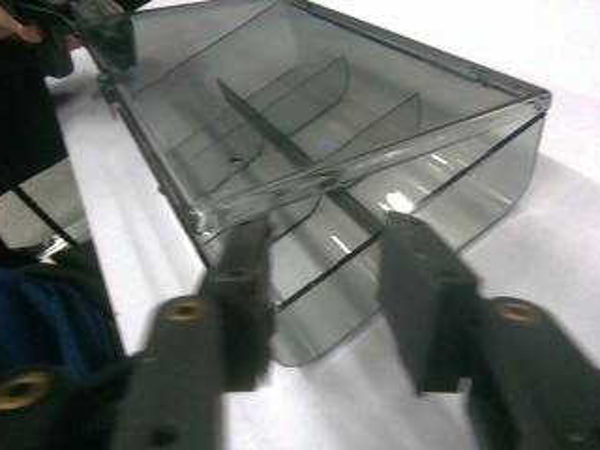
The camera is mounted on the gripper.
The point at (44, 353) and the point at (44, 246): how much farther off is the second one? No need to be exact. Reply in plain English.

The point at (44, 246) sits 99 centimetres further back.

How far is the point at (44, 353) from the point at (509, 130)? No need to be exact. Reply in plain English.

Close to 26 centimetres.

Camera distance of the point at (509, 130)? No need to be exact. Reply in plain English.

Looks like 15 centimetres.

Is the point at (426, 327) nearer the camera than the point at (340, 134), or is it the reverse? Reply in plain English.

the point at (426, 327)

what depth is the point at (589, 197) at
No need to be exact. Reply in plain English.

Estimated at 16 centimetres.

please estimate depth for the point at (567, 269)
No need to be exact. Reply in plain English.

15 centimetres.

